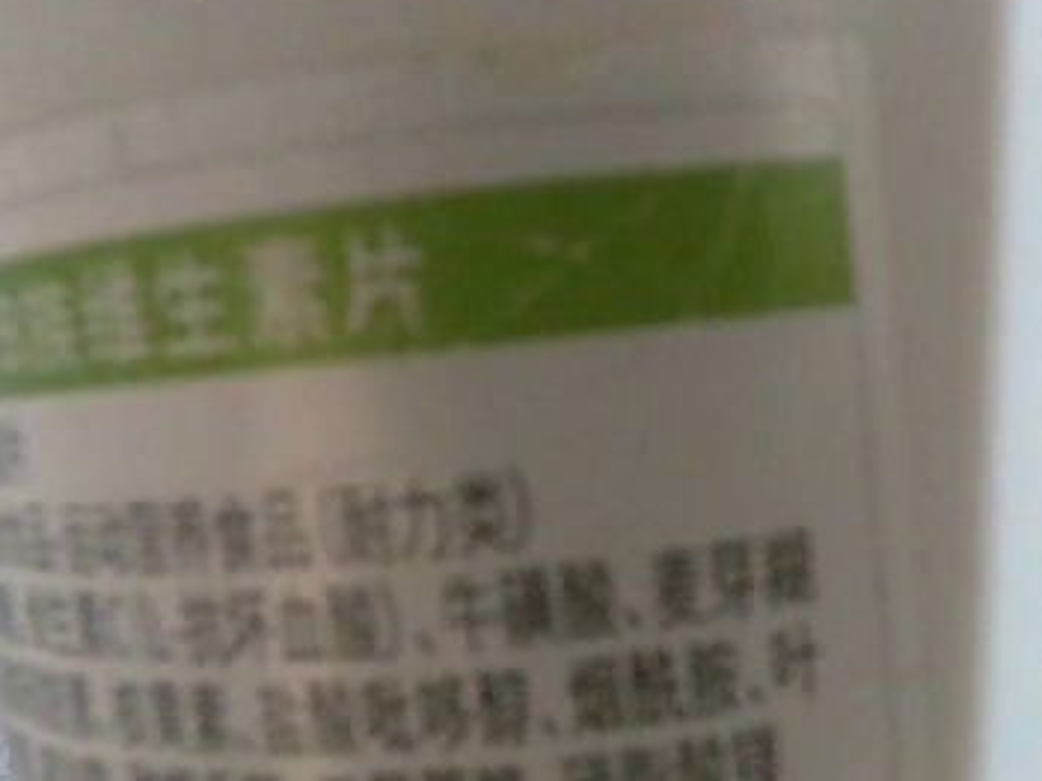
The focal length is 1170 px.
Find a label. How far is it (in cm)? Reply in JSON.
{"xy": [417, 524], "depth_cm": 4.2}
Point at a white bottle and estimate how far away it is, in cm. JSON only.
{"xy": [523, 227], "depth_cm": 4.2}
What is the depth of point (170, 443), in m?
0.043
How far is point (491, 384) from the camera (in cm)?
4.2
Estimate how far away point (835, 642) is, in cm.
4.6
